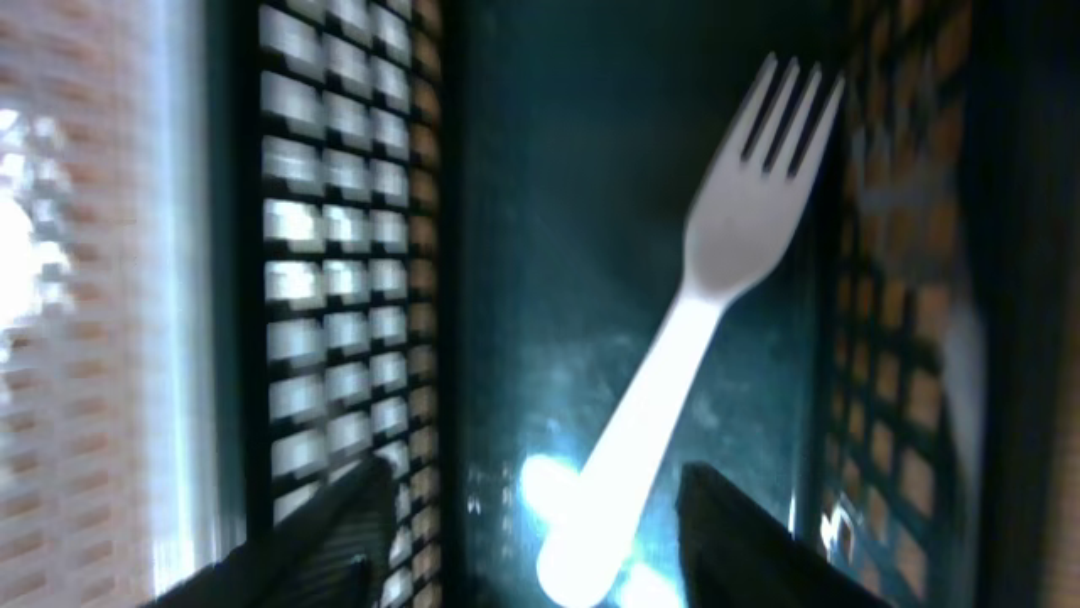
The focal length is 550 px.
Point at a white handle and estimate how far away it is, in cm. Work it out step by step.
Position in the image: (591, 539)
Opposite edges: (603, 435), (659, 463)
Span in the image = √((659 − 603)² + (463 − 435)²) = 63 px
True span ≈ 1.7 cm
Depth = focal length × true span ÷ span in the image = 550 × 1.7 ÷ 63 = 14.8 cm
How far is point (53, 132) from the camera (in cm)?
17.2
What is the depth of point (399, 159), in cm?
14.4
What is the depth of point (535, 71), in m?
0.16
